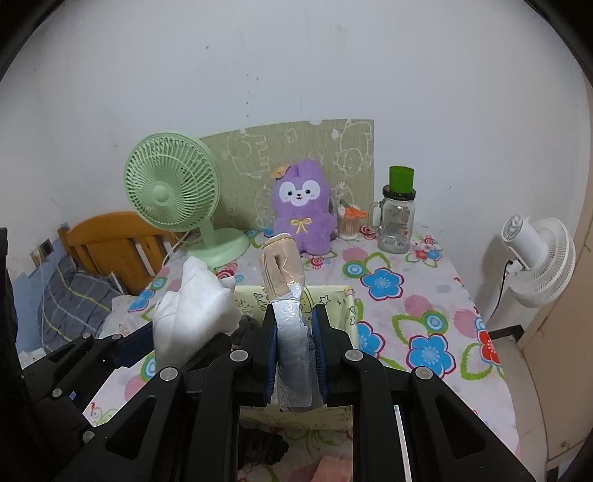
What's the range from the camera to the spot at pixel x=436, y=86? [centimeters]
36.4 cm

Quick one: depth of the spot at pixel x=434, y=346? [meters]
0.276 m

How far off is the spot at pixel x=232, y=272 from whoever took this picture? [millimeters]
492 mm

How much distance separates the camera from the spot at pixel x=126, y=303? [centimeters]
56.8 cm

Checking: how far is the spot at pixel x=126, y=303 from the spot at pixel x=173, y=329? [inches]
25.8 in

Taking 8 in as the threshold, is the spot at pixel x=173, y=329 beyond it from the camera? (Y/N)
N

